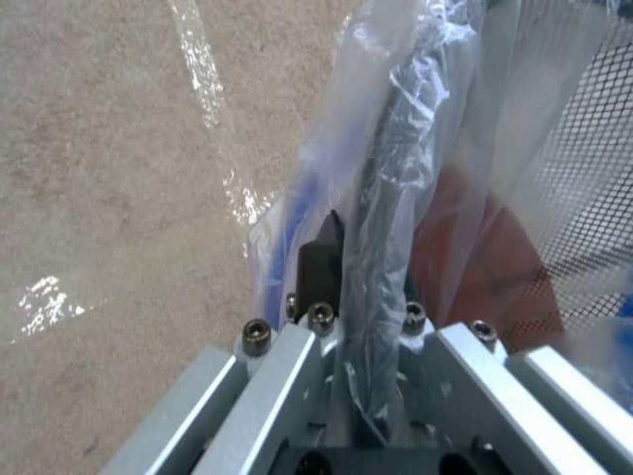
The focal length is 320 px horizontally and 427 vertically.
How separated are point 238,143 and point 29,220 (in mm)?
254

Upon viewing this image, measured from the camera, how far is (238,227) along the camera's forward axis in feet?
1.47

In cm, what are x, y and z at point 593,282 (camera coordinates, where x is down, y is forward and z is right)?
(2.1, 19.0, 16.5)

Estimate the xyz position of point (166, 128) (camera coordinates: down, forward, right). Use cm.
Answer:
(-10.9, 43.8, -20.6)

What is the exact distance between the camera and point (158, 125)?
43.5 centimetres

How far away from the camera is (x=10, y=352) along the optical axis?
1.061ft

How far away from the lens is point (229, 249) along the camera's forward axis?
1.429ft

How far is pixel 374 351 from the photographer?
0.09 m

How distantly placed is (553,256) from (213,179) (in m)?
0.39

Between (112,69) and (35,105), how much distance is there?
92mm

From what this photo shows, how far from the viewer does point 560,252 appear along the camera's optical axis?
0.649ft

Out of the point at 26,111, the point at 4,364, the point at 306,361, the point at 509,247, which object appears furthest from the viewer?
the point at 26,111

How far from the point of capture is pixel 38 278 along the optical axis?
0.34 m

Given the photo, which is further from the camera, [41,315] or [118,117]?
[118,117]

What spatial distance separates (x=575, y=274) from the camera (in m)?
0.20

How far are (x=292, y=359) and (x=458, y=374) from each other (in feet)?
0.13

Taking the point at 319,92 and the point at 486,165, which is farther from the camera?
the point at 319,92

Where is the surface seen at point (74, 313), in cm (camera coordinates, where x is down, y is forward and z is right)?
(6.4, 35.1, -26.8)

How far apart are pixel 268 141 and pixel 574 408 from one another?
46.9cm

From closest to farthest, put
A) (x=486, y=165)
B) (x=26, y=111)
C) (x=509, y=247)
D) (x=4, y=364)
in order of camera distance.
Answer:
(x=486, y=165)
(x=509, y=247)
(x=4, y=364)
(x=26, y=111)

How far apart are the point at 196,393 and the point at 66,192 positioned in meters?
0.41

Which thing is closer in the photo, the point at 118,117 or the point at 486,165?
the point at 486,165

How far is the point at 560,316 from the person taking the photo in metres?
0.20
